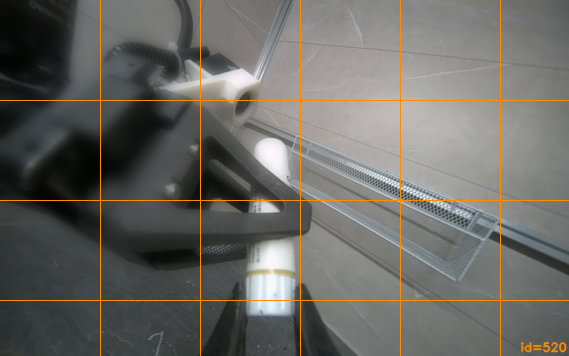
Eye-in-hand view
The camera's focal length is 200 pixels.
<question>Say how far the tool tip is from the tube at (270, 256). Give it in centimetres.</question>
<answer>1.7 centimetres</answer>
